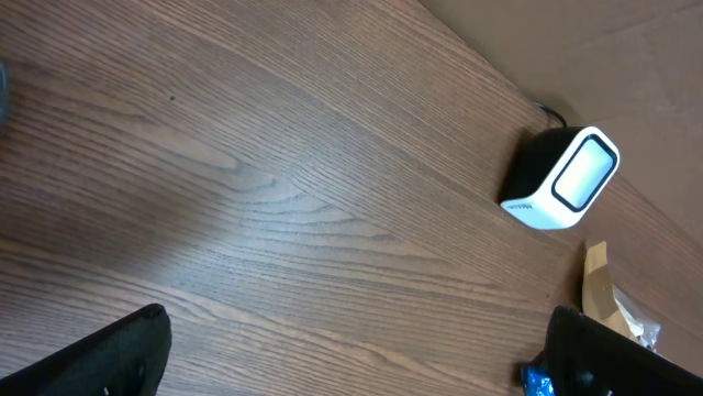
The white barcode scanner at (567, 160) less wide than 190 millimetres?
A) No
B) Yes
B
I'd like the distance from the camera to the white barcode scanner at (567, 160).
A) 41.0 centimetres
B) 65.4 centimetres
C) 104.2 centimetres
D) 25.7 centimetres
A
